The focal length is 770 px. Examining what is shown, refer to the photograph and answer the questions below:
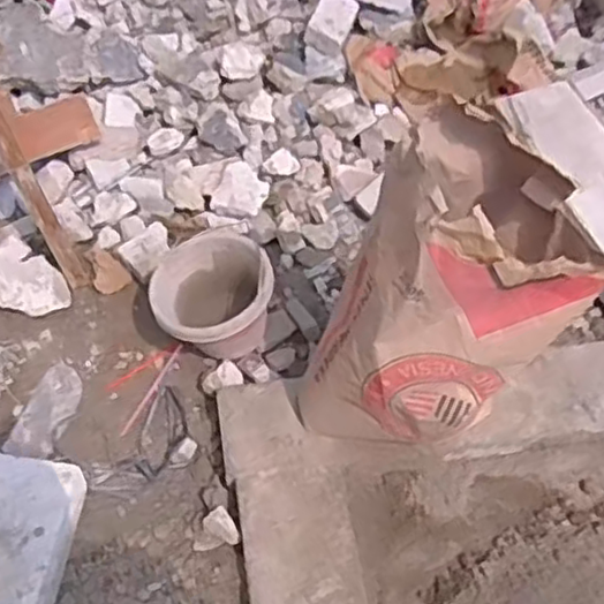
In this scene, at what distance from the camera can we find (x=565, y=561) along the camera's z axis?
138.4 cm

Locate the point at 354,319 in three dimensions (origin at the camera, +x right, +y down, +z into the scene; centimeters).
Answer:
(8.5, 3.1, 127.1)

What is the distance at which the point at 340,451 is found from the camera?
146.0cm

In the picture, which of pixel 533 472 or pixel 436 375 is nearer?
pixel 436 375

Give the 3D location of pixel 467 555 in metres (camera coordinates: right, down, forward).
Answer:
(0.314, 0.481, 1.443)

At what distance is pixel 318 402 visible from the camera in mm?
1500

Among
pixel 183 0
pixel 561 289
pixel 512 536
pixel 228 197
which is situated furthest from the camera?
pixel 183 0

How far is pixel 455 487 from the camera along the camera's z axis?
4.920ft

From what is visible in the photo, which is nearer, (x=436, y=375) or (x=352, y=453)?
(x=436, y=375)

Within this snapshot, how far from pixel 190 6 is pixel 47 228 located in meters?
0.78

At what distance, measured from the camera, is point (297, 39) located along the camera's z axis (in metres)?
2.10

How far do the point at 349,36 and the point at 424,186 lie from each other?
1.15m

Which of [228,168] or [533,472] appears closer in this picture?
[533,472]

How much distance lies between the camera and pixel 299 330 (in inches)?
65.37

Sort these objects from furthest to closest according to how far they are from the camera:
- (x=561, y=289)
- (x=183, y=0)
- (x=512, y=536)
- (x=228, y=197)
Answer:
(x=183, y=0) → (x=228, y=197) → (x=512, y=536) → (x=561, y=289)

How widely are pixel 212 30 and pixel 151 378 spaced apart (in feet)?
3.18

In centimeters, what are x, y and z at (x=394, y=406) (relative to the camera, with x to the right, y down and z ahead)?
(15.4, 17.5, 127.9)

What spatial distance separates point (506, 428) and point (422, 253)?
1.840 ft

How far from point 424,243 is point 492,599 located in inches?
27.31

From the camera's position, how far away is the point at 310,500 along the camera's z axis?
1.39 m

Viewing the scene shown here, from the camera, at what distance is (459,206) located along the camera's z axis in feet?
4.06

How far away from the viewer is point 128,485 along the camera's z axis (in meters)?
1.49

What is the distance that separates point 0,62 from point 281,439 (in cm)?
120.6
